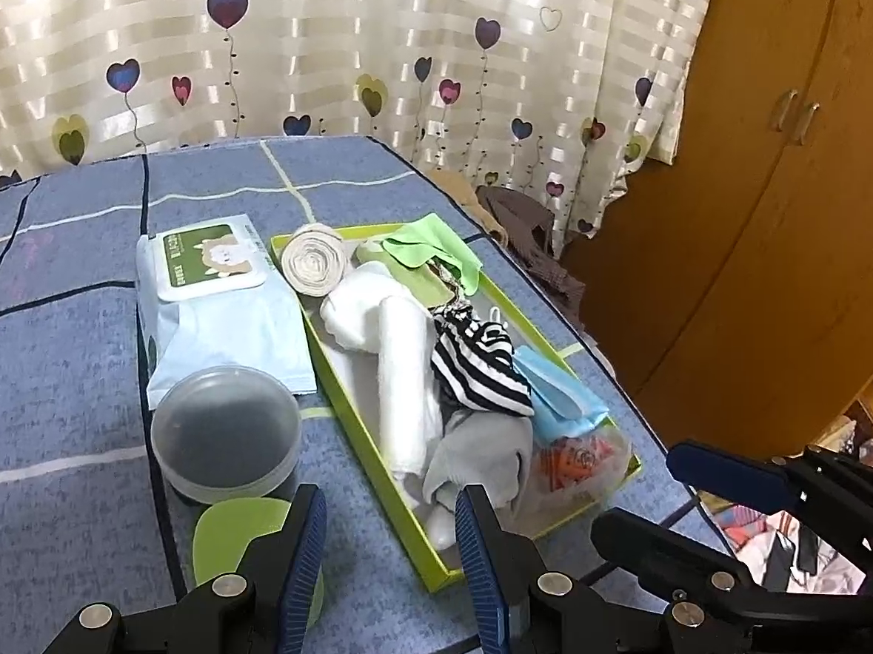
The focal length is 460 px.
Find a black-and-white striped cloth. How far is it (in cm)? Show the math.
Pixel: (473, 368)
Edges: (439, 381), (512, 351)
Span in the image = sqrt((512 - 439)**2 + (381 - 351)**2) = 79 px
Actual span ~ 4.4 cm
Depth = focal length * actual span / span in the image = 460 * 4.4 / 79 = 25.6 cm
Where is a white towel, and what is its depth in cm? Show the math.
Pixel: (403, 358)
Edges: (402, 297), (406, 473)
Span in the image = sqrt((406 - 402)**2 + (473 - 297)**2) = 176 px
Actual span ~ 10.1 cm
Depth = focal length * actual span / span in the image = 460 * 10.1 / 176 = 26.4 cm
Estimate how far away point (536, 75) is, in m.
0.714
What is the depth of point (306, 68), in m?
0.559
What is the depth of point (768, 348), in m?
0.685
